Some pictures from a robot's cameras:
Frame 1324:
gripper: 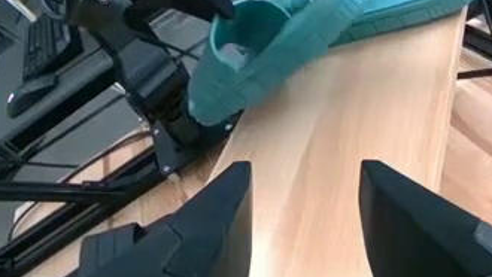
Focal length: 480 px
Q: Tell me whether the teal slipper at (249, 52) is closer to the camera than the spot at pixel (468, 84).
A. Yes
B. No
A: A.
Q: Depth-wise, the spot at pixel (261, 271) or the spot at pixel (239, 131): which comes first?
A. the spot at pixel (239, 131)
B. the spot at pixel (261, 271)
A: B.
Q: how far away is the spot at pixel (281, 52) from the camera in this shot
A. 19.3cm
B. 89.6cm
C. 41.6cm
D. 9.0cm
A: C.
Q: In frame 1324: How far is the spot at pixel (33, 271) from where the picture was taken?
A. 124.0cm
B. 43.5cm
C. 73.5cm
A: C.
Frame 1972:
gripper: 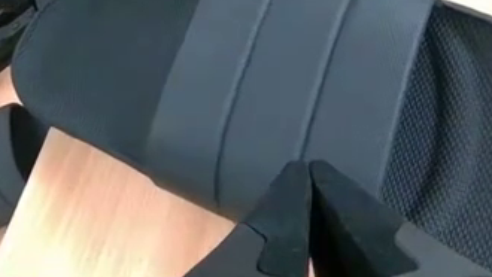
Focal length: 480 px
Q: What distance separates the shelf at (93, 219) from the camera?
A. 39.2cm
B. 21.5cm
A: B.
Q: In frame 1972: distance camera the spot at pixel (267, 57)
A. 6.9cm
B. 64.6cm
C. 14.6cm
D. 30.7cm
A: C.
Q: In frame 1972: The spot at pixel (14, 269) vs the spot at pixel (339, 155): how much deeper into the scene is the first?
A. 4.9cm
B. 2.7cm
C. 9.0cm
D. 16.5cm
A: C.
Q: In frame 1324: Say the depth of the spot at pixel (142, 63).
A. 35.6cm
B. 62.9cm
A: B.
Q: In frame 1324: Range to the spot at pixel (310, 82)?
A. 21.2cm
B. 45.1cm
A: B.
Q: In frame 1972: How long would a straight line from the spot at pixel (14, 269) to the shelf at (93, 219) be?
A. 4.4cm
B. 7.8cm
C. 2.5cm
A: A.
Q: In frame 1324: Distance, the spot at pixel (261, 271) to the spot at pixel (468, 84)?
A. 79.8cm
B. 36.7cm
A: B.
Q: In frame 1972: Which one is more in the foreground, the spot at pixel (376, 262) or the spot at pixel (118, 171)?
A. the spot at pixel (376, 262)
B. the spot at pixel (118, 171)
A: A.
